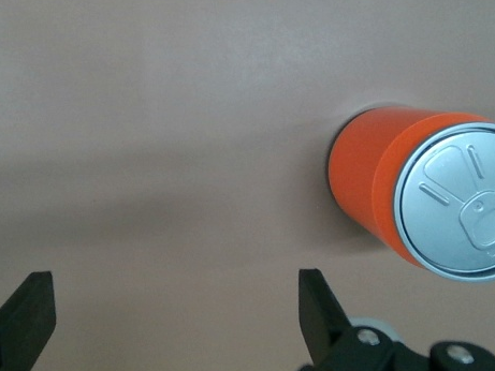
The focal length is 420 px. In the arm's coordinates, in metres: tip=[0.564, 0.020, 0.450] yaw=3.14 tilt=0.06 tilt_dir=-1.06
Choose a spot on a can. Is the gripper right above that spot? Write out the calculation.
Can: at (446, 187)
Where the gripper would land: (203, 145)
Gap right in the picture ≈ 0.248 m
Gap up in the picture ≈ -0.022 m
Picture right, in the arm's axes = (cos(yaw), sin(yaw)) = (cos(3.14), sin(3.14)) = (-1.000, 0.002)
Picture up, in the arm's axes = (-sin(yaw), cos(yaw)) = (-0.002, -1.000)
Move = gap right · picture right + gap up · picture up = 0.248 · (-1.000, 0.002) + (-0.022) · (-0.002, -1.000) = (-0.248, 0.022) m
New position = tip + move = (0.564, 0.020) + (-0.248, 0.022) = (0.316, 0.042) m
Length of the move = √((-0.248)² + 0.022²) = 0.249 m
Lined up (within 0.02 m)? 0.249 ≥ 0.02, so no
